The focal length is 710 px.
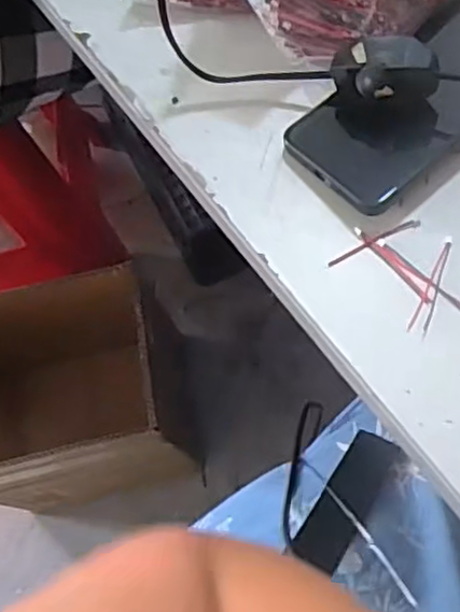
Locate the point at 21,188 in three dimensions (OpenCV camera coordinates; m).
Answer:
(-0.273, -0.159, 0.974)

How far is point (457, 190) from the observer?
38.5 cm

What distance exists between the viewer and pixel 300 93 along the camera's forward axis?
42.1cm

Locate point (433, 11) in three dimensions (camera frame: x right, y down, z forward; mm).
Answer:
(126, -183, 413)

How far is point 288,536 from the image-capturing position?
1.456 feet

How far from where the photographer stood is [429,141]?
1.335 ft

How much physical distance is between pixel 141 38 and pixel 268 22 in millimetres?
92

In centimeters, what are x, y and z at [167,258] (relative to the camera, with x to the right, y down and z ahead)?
(-11.1, -9.1, 133.7)

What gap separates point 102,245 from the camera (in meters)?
1.178

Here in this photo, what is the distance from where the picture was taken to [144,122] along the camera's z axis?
43.1cm

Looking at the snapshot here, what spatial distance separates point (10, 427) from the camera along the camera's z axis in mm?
1136

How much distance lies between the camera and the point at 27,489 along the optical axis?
3.347ft

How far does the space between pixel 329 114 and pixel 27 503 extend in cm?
82.5

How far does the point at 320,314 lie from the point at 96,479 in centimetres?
78.6

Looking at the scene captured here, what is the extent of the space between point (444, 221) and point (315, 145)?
3.40 inches

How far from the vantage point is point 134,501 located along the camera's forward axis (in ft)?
3.773
